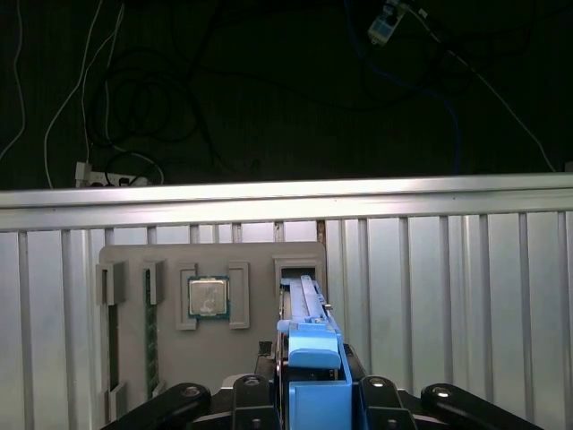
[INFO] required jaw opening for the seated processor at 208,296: 0.04 m
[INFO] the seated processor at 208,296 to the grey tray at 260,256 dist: 0.06 m
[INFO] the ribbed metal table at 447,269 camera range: 0.34 m
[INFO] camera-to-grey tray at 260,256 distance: 0.33 m
